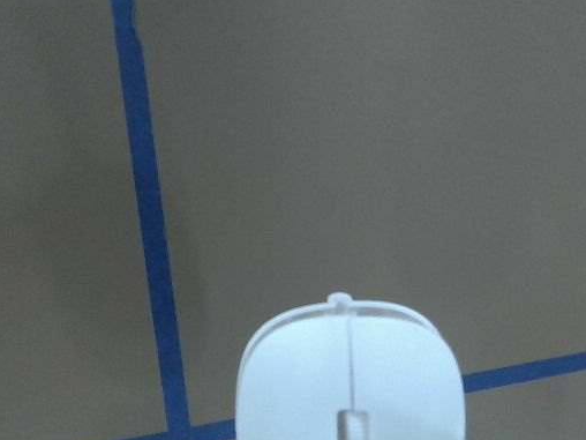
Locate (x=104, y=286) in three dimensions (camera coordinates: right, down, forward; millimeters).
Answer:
(-80, 28, 230)

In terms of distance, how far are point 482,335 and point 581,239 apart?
7.1 centimetres

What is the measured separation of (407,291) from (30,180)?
0.565ft

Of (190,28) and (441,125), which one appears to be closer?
(190,28)

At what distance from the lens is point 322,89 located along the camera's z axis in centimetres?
23.5

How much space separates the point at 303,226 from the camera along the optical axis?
0.242 metres

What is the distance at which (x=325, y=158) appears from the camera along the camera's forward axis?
239mm

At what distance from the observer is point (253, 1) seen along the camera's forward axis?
0.734 ft

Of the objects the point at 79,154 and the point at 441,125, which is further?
the point at 441,125

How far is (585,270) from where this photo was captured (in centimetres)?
27.2

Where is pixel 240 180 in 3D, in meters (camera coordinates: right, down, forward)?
(-0.023, -0.017, 0.234)

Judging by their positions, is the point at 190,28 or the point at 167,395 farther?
the point at 167,395

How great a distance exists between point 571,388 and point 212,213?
8.20 inches

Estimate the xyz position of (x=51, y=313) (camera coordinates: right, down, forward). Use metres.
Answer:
(-0.101, 0.039, 0.228)

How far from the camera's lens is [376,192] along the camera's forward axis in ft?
0.807

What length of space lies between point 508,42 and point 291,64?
10.4 centimetres

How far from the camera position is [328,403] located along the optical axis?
15.7cm

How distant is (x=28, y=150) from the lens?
216mm

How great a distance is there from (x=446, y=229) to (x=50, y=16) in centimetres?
19.3

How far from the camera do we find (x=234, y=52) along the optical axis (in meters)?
0.225

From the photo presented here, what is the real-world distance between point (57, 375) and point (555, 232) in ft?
0.796
